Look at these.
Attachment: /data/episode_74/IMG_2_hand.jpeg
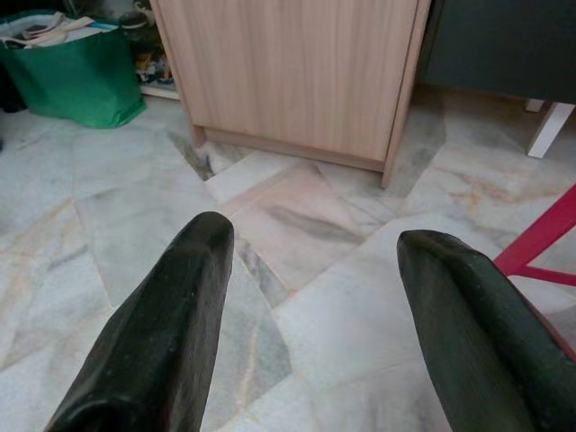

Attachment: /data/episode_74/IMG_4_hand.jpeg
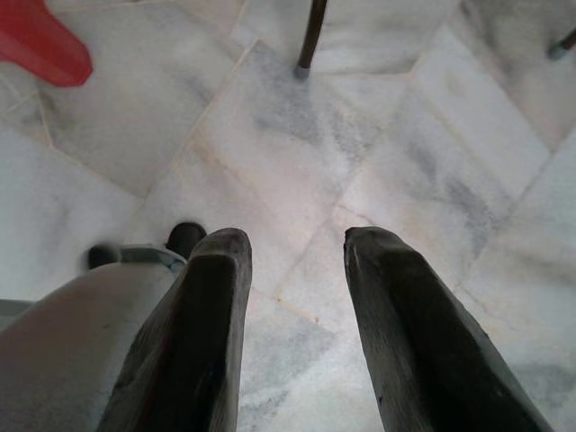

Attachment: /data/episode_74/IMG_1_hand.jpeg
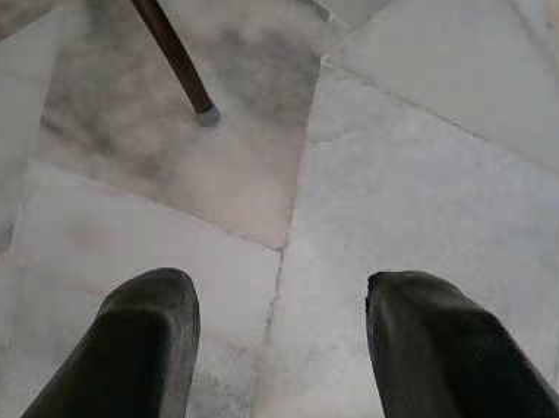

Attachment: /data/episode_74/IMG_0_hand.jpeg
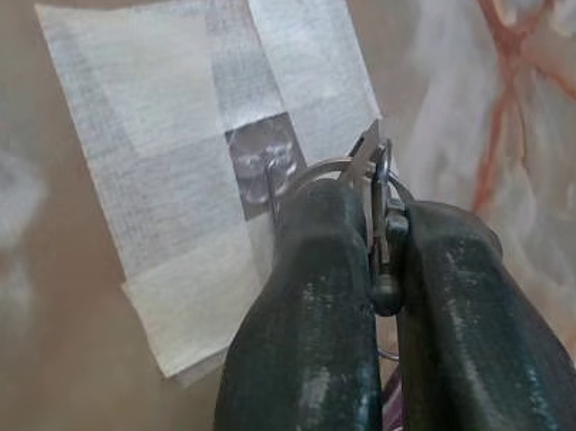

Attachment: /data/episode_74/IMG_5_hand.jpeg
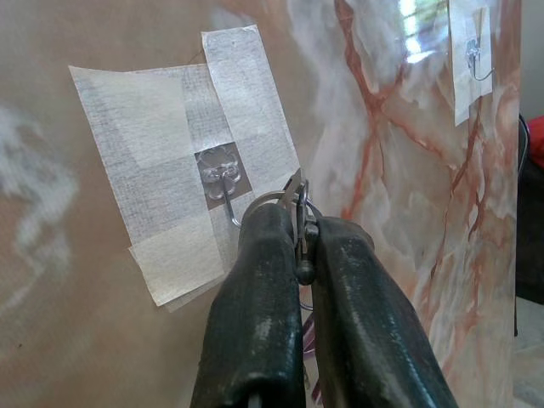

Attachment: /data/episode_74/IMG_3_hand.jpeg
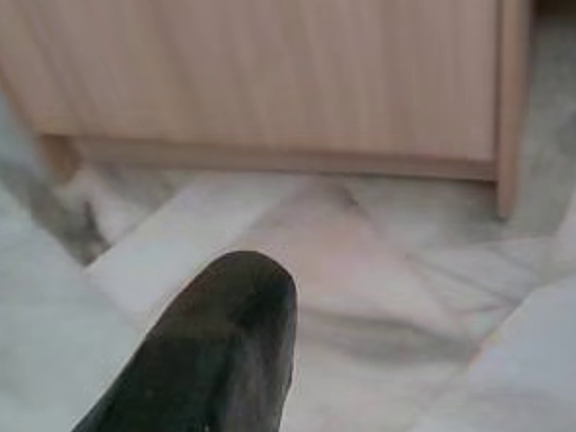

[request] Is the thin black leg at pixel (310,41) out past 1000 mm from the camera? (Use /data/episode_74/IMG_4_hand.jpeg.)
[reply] no
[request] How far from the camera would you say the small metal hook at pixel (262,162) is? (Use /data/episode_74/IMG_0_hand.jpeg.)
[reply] 150 mm
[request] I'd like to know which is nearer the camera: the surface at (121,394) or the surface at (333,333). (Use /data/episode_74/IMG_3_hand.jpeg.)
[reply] the surface at (121,394)
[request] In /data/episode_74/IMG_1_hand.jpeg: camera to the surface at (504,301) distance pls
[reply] 677 mm
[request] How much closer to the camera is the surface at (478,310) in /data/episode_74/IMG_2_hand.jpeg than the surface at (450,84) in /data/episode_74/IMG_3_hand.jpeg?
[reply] 690 mm
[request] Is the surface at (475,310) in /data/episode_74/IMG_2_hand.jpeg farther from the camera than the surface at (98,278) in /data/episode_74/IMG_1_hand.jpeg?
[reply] no
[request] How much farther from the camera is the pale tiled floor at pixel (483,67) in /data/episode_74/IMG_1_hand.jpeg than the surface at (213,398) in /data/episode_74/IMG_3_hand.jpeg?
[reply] 653 mm
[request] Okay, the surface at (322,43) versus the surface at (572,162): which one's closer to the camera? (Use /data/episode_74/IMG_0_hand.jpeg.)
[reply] the surface at (322,43)
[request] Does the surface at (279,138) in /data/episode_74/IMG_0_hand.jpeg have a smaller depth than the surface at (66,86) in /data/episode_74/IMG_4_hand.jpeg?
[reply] yes
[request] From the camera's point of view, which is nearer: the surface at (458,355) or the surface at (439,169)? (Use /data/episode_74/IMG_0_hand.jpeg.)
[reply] the surface at (458,355)
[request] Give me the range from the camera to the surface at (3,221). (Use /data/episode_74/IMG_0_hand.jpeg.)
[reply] 116 mm
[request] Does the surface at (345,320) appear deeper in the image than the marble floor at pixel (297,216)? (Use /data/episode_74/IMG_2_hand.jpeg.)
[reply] no
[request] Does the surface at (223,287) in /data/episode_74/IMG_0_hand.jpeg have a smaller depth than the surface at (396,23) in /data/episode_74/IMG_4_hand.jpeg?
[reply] yes
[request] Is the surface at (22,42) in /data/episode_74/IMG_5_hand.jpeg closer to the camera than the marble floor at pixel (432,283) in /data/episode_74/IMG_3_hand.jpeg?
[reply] yes
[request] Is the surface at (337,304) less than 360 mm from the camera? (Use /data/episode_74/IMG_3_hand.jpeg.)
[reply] no
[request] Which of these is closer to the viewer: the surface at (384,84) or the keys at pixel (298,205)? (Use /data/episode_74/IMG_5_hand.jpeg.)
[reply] the keys at pixel (298,205)
